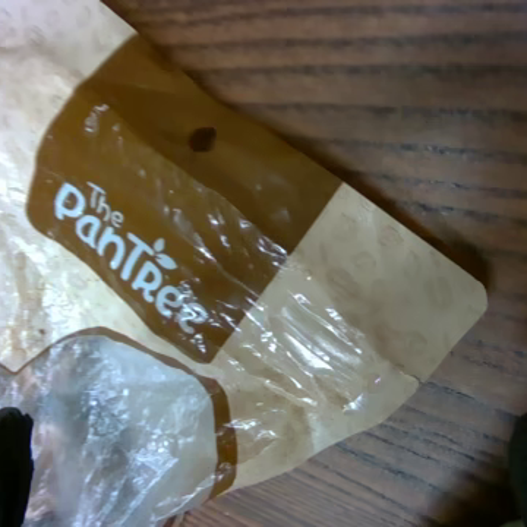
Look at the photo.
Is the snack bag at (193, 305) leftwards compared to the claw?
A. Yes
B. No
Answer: A
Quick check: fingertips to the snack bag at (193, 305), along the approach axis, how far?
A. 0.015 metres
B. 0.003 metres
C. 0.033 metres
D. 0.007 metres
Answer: C
